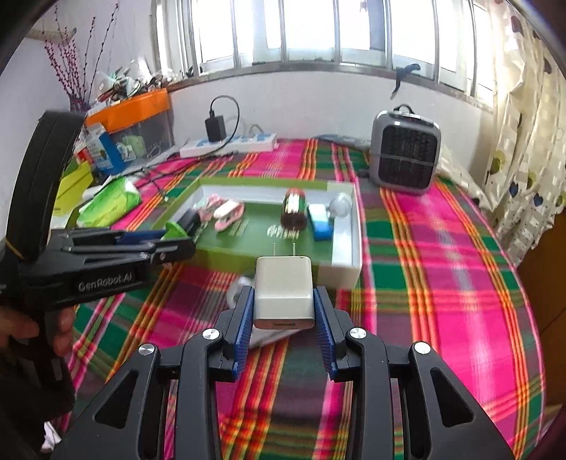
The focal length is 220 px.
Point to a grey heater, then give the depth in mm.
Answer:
(407, 156), 278 mm

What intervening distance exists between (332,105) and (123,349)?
641 mm

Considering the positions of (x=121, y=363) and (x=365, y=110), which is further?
(x=365, y=110)

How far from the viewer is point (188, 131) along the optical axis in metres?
0.618

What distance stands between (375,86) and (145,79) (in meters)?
0.651

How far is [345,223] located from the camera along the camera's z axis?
27.1cm

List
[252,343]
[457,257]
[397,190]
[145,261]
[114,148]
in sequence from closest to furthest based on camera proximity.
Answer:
[145,261] → [252,343] → [457,257] → [397,190] → [114,148]

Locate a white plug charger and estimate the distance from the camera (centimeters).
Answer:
(283, 276), 11.9 centimeters

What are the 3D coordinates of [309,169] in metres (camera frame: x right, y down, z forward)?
(0.053, -0.131, 0.402)

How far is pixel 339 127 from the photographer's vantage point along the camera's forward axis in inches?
20.56

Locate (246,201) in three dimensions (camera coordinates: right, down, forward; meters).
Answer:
(-0.053, -0.054, 0.320)

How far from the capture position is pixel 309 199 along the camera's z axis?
30.3 cm

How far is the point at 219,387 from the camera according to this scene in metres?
0.137

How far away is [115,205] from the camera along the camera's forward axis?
312mm

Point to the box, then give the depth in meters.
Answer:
[347,255], 0.232 meters

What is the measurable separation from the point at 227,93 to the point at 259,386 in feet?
2.191

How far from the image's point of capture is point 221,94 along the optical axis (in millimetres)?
521

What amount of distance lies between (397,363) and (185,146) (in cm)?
62.2

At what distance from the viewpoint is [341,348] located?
0.071m

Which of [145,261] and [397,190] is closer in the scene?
[145,261]
